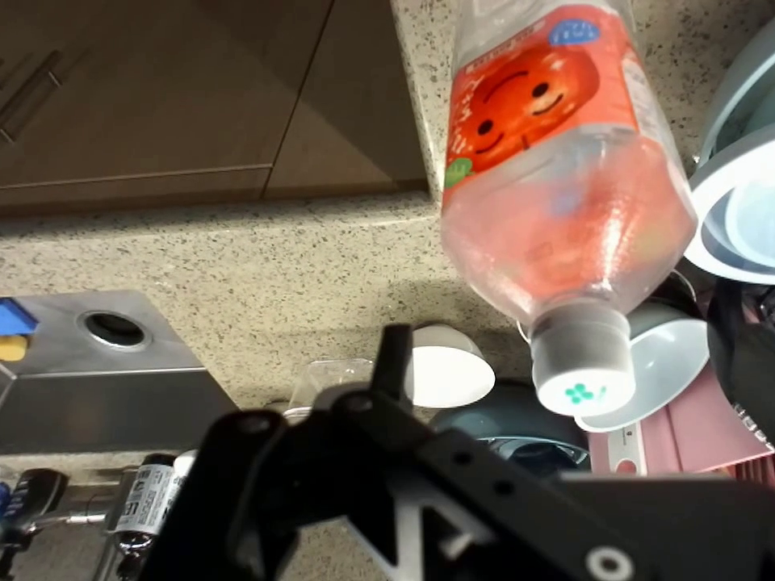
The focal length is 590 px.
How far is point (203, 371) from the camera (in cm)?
104.9
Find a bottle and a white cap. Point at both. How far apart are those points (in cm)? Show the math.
Bottle: pixel (569, 219), depth ≈ 19.1 cm
White cap: pixel (583, 376), depth ≈ 17.3 cm
Offset in the image plane ≈ 4.8 cm
Depth offset = 19.1 - 17.3 = 1.8 cm
Total distance = √(offset in the image plane² + depth offset²) = √(4.8² + 1.8²) = 5.1 cm
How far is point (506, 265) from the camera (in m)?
0.202
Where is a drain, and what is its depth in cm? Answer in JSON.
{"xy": [110, 328], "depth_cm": 97.6}
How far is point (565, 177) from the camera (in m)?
0.192
